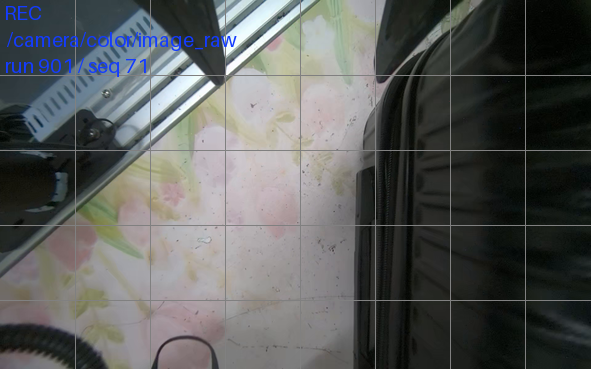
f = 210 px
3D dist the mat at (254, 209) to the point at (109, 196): 7.6 in.
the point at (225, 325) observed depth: 10.8 in.
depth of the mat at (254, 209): 10.7 in.
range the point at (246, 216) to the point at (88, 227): 8.3 in.
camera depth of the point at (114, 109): 10.6 in.
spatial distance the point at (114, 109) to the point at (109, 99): 0.5 in.
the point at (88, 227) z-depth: 10.7 in.
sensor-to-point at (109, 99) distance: 10.6 in.
